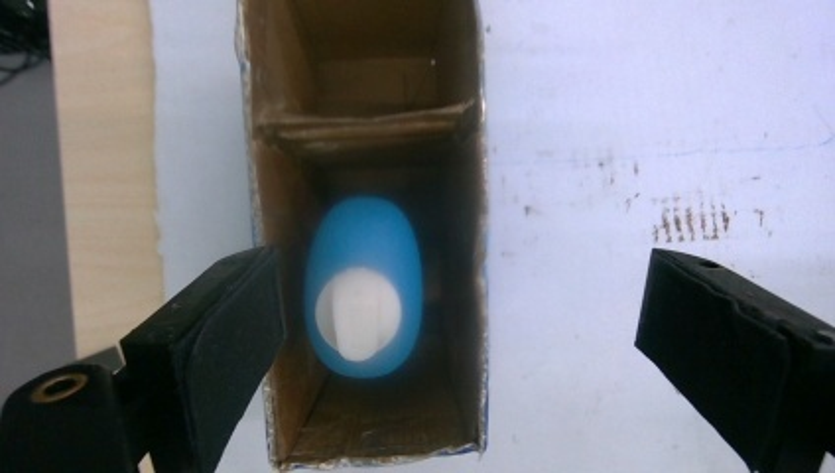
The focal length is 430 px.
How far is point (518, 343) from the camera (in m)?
0.37
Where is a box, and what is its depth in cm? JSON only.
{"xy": [361, 67], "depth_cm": 34.7}
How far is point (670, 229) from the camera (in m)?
0.37
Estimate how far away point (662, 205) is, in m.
0.37
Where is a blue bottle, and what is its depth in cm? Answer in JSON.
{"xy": [363, 278], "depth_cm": 16.6}
